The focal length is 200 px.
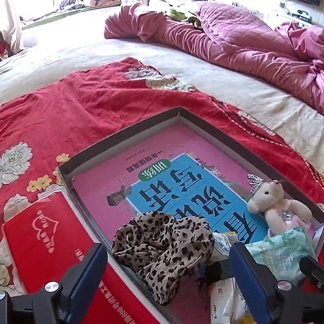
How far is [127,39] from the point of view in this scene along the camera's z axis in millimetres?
881

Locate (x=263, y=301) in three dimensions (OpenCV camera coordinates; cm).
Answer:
(4.2, 5.6, 6.0)

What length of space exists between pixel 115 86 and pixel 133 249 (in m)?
0.393

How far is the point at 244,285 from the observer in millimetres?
80

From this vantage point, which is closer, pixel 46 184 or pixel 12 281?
pixel 12 281

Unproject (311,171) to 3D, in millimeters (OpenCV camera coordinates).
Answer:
(258, 6, 278)

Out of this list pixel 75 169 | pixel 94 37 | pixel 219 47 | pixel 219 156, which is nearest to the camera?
pixel 75 169

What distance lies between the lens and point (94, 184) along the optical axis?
0.844ft

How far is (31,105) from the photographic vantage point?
433 millimetres

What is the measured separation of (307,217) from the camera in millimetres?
191

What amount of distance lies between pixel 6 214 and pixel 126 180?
7.43 inches

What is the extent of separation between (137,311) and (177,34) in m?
0.883

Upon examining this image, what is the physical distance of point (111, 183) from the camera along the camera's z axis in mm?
260

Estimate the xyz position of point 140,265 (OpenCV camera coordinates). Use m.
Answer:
(-0.022, 0.097, 0.171)

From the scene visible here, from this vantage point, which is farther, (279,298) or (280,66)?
(280,66)

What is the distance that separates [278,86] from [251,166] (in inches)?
17.55

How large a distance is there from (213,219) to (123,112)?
0.268 meters

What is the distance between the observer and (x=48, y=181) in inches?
10.48

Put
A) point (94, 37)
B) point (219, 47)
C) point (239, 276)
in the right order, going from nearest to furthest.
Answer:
point (239, 276) < point (219, 47) < point (94, 37)

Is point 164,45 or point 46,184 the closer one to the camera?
point 46,184

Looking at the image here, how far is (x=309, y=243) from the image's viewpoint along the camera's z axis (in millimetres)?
157

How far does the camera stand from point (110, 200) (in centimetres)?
24.3

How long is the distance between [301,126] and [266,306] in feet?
1.569
